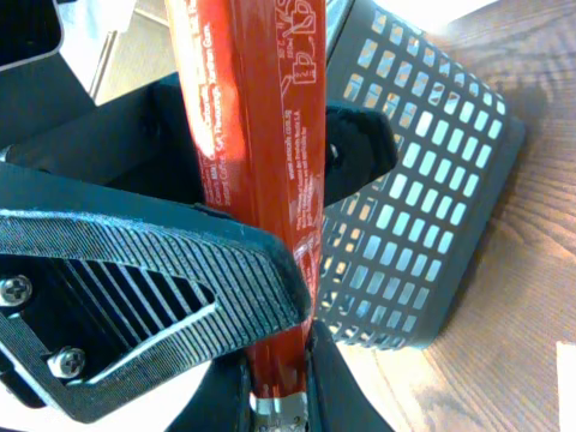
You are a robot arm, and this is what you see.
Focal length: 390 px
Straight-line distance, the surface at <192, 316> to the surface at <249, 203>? 22 millimeters
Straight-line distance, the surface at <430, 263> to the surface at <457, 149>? 136 millimeters
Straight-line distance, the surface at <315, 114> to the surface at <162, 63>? 838 millimeters
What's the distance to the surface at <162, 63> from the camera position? 802 millimeters
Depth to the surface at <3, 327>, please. 77 millimeters
